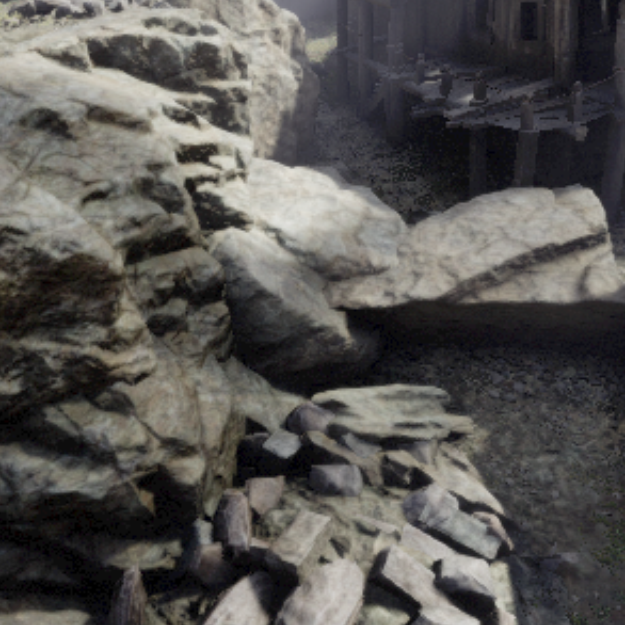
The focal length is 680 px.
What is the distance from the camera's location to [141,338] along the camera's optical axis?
30.9 ft

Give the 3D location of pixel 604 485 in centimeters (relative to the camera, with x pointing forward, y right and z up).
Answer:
(1102, 435, -260)

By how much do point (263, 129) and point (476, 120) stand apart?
228 inches

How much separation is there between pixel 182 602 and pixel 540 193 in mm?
10920

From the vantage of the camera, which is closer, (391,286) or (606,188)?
(391,286)

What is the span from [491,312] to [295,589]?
6.62 m

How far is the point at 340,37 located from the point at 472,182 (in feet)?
32.0

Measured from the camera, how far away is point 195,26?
1505 cm

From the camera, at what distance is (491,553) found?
952cm

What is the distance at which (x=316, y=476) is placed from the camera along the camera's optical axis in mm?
10253

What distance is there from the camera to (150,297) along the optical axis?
10.4m

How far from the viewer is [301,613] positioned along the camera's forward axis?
809cm

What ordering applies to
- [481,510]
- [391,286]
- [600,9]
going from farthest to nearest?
[600,9] → [391,286] → [481,510]

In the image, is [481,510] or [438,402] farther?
[438,402]

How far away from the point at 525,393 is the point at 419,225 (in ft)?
13.7

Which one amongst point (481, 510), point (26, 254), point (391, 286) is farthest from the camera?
point (391, 286)

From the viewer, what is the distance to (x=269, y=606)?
337 inches

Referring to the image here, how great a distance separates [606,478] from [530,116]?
26.6 ft

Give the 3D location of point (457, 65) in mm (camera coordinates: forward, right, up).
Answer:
(20939, 4229, 7450)

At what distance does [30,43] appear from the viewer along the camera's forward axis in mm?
13810

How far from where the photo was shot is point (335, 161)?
2179 centimetres

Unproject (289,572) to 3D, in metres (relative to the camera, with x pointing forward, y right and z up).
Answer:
(8.56, -0.34, -3.21)

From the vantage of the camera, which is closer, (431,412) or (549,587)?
(549,587)
